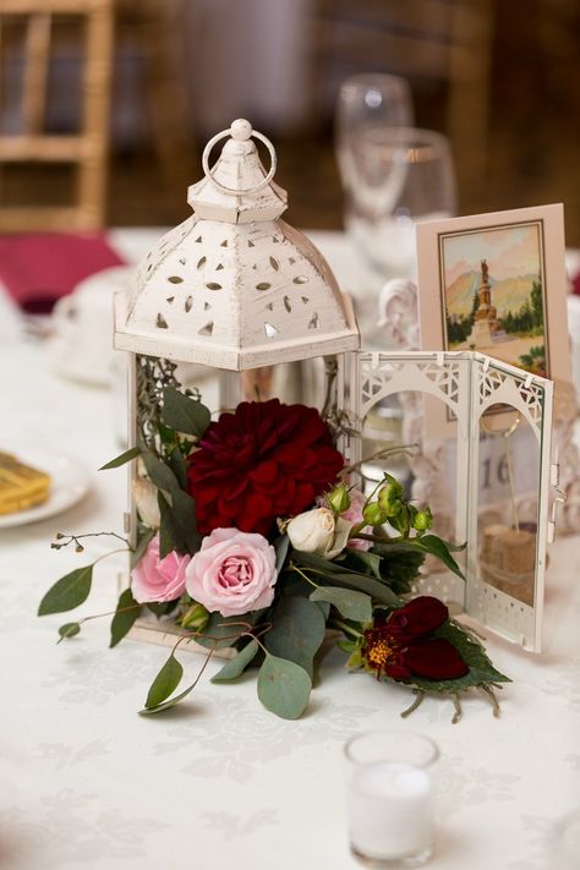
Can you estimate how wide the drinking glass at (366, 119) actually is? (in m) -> 0.076 m
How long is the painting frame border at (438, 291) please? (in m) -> 0.156 m
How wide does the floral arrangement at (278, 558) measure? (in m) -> 0.264 m
